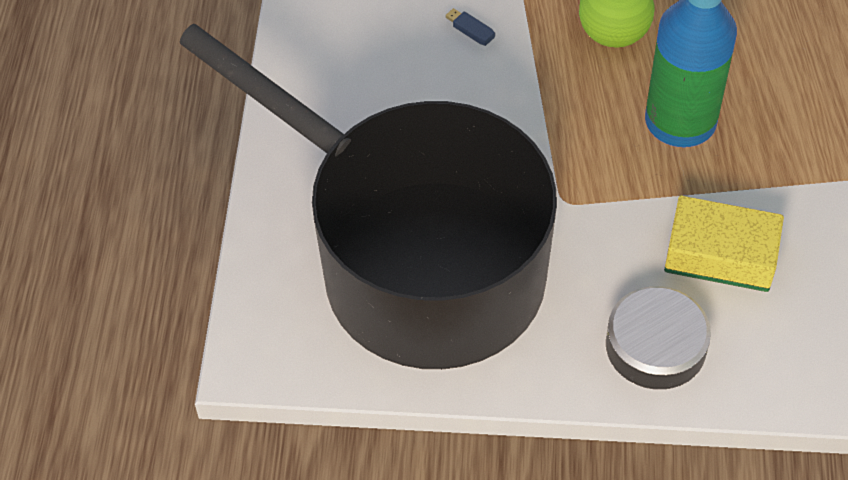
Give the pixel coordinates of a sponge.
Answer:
(724,243)

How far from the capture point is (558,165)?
1.472 meters

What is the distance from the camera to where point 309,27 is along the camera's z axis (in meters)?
1.570

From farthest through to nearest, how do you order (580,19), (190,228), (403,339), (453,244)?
(190,228)
(580,19)
(453,244)
(403,339)

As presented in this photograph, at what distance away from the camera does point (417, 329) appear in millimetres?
1299

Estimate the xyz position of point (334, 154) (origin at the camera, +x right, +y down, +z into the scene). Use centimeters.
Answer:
(-7.5, -7.1, 134.8)

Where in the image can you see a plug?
(471, 26)

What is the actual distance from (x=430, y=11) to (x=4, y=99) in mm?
986

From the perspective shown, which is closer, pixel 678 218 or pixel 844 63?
pixel 678 218

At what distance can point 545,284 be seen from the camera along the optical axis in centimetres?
138.1

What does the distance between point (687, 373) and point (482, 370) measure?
170 millimetres

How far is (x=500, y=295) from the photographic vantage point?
1.281 m

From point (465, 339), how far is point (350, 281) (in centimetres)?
10.9

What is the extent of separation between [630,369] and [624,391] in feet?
0.084

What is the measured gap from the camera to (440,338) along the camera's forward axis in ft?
4.296

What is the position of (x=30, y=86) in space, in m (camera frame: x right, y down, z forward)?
(-0.576, -0.225, 2.362)

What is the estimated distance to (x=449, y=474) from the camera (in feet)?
6.571

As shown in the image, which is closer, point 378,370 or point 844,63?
point 378,370

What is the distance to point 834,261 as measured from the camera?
141.0 cm
